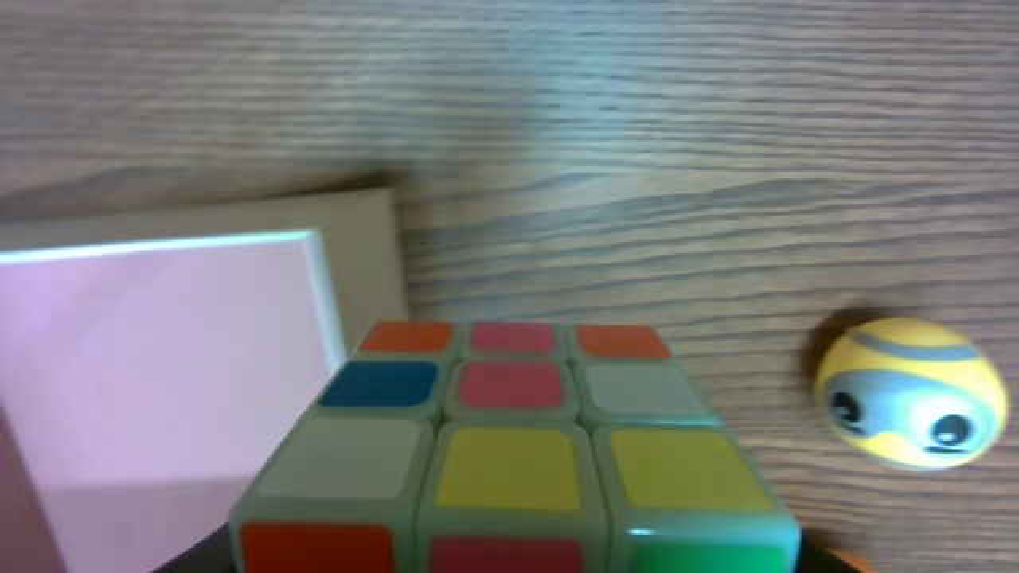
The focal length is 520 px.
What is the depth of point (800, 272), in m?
0.220
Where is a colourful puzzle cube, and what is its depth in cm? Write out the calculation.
Location: (500, 390)
Edge pixels: (446, 391), (575, 391)
Size in pixels = 575 - 446 = 129 px
Physical size: about 1.9 cm
Depth = focal length * physical size / size in pixels = 520 * 1.9 / 129 = 7.7 cm
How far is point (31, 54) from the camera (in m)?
0.193
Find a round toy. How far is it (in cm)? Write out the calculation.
Location: (911, 389)
Edge pixels: (880, 458), (945, 329)
Size in pixels = sqrt((945 - 880)^2 + (458 - 329)^2) = 144 px
Physical size: about 5.3 cm
Depth = focal length * physical size / size in pixels = 520 * 5.3 / 144 = 19.1 cm
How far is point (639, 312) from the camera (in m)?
0.225
